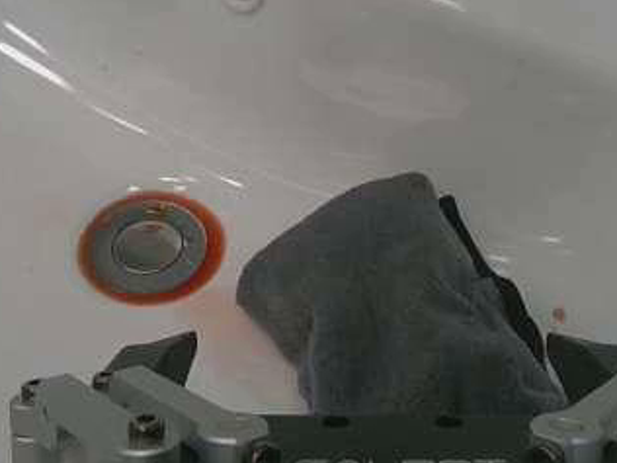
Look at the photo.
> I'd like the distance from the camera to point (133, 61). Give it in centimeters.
41.2 centimeters
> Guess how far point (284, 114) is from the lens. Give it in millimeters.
376 millimeters
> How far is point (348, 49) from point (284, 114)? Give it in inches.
2.1 inches
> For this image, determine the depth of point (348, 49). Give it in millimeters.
338 millimeters
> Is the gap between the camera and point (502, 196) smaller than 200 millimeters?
no
